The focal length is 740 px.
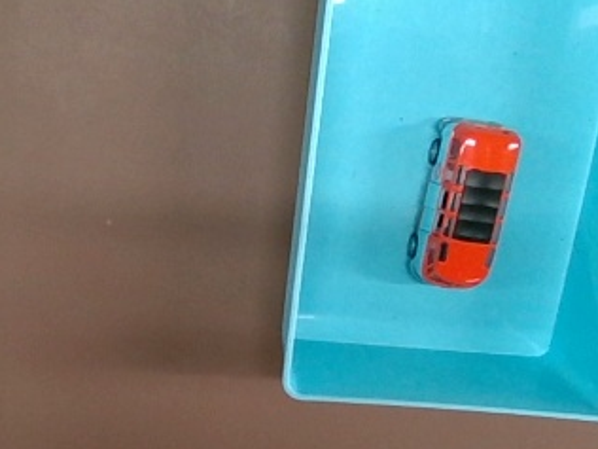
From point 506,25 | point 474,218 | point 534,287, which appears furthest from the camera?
point 534,287

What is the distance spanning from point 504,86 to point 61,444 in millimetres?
456

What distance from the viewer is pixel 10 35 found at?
0.534 meters

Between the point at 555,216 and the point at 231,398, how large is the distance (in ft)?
0.966

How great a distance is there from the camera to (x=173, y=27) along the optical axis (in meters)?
0.549

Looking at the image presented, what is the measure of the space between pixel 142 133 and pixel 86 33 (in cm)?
8.4

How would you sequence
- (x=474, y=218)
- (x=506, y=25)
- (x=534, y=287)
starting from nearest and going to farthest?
(x=474, y=218) < (x=506, y=25) < (x=534, y=287)

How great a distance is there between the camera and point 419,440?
2.067 ft

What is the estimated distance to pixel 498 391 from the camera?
21.78 inches

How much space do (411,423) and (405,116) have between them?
0.829 ft

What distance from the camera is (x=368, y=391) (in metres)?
0.525

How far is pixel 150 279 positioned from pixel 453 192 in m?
0.237

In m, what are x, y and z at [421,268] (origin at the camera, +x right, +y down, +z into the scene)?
(0.089, 0.034, 0.563)

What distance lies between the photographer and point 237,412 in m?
0.606

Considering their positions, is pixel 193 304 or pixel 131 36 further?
pixel 193 304

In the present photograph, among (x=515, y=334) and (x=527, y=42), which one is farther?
(x=515, y=334)

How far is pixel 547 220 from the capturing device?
2.010 feet

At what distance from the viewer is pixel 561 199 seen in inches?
24.06

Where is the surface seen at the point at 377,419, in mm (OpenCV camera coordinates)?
(66, 165, 623)

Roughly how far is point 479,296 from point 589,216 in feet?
0.325

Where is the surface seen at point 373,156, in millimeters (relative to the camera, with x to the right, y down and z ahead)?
(55, -51, 587)

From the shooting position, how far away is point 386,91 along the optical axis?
58.0cm

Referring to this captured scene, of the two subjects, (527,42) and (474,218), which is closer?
(474,218)
